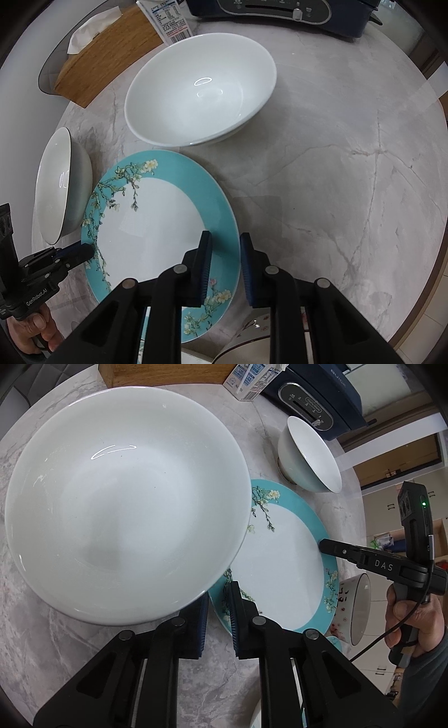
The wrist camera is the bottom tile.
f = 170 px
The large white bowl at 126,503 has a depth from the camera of 12.5 cm.
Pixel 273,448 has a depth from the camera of 24.7 cm.
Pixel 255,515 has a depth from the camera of 18.3 cm.
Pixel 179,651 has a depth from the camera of 6.6 cm.
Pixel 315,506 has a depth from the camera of 27.6 cm.
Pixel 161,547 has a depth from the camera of 12.8 cm.
